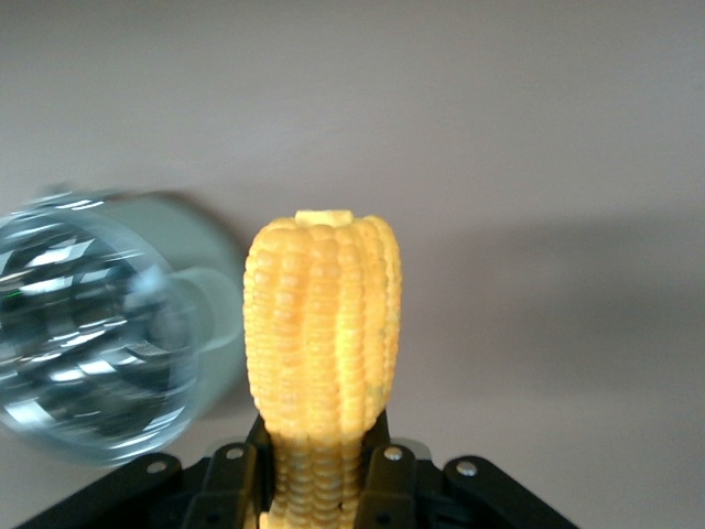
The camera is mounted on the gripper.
Operator: Is point (97,315) more than 70 cm from where the picture was taken?
Robot: no
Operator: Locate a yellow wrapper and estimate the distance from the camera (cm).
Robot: This photo doesn't show any yellow wrapper.
Operator: At which pixel can you see the corn, and how far away, in cm?
Robot: (322,343), 11.8 cm
